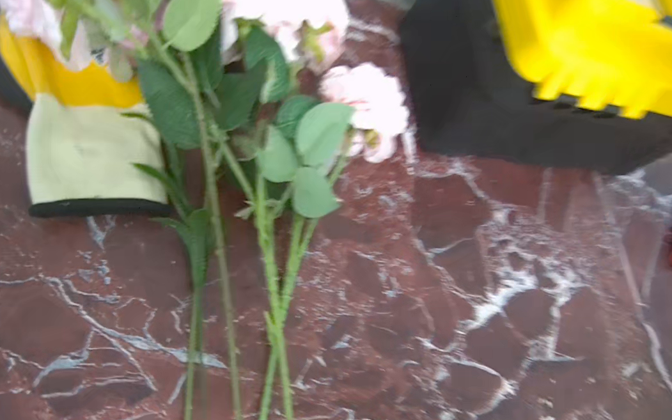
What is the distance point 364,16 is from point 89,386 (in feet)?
1.29

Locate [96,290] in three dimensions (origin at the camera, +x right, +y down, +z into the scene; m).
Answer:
(-0.147, 0.048, 0.265)

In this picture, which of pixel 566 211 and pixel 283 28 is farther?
pixel 566 211

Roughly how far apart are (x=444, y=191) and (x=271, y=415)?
9.97 inches

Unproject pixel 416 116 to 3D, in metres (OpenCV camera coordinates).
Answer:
(0.080, -0.084, 0.434)

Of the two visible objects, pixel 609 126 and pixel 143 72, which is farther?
pixel 609 126

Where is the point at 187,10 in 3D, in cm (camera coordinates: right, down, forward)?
(-8.7, -10.8, 26.9)

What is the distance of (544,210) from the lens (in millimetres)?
478

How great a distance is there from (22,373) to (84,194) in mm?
100

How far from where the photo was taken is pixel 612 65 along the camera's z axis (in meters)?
0.32

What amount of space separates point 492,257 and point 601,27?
0.20 meters

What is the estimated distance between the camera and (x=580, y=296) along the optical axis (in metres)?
0.45

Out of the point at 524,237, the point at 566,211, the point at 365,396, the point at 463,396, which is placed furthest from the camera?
the point at 566,211

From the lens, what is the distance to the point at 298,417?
11.25 inches

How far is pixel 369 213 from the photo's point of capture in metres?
0.38

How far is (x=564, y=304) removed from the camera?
439 mm

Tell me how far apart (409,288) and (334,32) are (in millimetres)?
208

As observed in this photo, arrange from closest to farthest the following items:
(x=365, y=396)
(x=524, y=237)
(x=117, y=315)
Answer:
(x=117, y=315), (x=365, y=396), (x=524, y=237)

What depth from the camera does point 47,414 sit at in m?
0.23

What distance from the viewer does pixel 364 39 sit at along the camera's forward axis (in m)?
0.45

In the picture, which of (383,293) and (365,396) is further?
(383,293)

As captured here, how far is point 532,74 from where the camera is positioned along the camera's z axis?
0.997 feet

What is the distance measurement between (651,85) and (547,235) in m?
0.17
